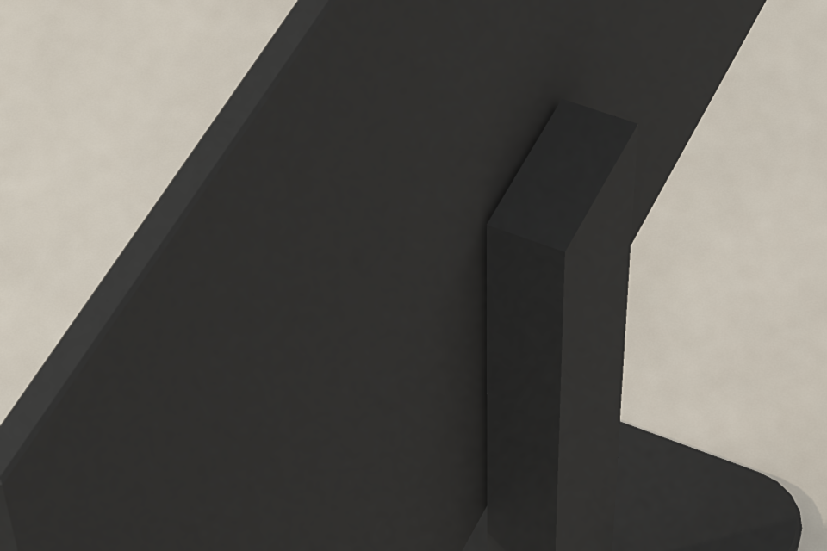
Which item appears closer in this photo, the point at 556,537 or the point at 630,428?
the point at 556,537

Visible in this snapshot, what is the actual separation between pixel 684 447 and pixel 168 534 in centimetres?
46.6

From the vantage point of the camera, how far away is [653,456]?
1.084 meters

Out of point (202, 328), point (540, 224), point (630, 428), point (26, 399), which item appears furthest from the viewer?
point (630, 428)

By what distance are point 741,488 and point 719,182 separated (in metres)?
0.167

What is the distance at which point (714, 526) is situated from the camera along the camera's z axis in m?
1.063

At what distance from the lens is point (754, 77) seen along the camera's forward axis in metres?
1.224

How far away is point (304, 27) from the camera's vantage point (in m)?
0.629

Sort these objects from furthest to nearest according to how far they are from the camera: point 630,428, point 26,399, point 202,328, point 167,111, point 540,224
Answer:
1. point 167,111
2. point 630,428
3. point 540,224
4. point 202,328
5. point 26,399

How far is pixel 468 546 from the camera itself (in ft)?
3.476

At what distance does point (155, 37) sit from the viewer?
1248 millimetres

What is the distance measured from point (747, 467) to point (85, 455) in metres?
0.535

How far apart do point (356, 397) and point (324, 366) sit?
0.120 ft

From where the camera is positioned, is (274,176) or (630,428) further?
(630,428)

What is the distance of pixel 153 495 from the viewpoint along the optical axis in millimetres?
633

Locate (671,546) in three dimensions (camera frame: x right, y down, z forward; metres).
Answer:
(0.099, 0.104, 1.058)

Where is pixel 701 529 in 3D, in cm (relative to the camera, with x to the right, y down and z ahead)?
(11.1, 9.7, 106.2)

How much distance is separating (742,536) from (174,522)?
0.449 m

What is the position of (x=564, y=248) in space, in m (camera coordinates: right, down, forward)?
(0.044, -0.008, 0.802)

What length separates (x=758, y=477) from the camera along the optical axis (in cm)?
107.7

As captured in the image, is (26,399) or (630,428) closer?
(26,399)

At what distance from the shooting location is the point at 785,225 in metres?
1.170

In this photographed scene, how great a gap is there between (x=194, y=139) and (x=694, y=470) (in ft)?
0.912
